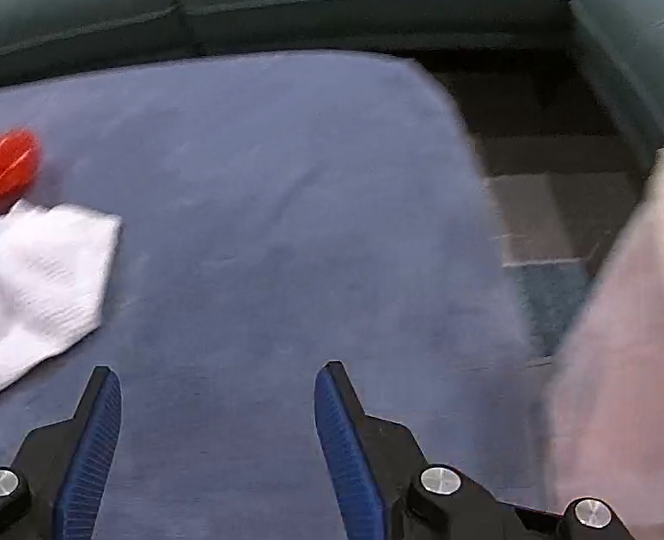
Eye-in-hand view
1. which is nearer, the spot at column 600, row 442 or the spot at column 485, row 30
Tell me briefly.
That's the spot at column 600, row 442.
2. The spot at column 94, row 485 or the spot at column 547, row 197, farther from camera? Answer in a sentence.
The spot at column 547, row 197 is the more distant one.
3. Nearer to camera: the spot at column 117, row 352, or the spot at column 545, row 527? Tell me briefly.
The spot at column 545, row 527.
4. How far apart, point to point, are the spot at column 94, row 485 and the spot at column 117, row 352? Tell me briefly.
It comes to 6.9 inches.
5. Estimate the distance from the camera to the spot at column 161, row 41. Tell me briefly.
31.3 inches, roughly.
